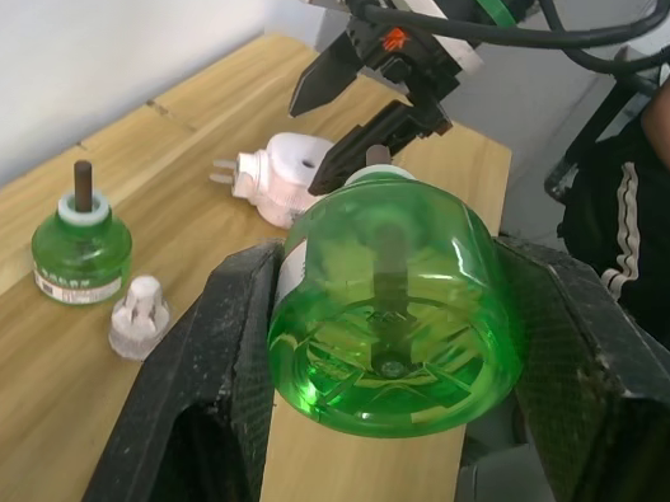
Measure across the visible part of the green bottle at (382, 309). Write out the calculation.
Real span ≈ 4.7 cm
Opposite edges: (343, 187), (423, 434)
Span in pixels = √((423 - 343)² + (434 - 187)²) = 260 px
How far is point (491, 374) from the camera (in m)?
0.082
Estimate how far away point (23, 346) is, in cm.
23.3
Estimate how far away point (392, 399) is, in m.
0.087
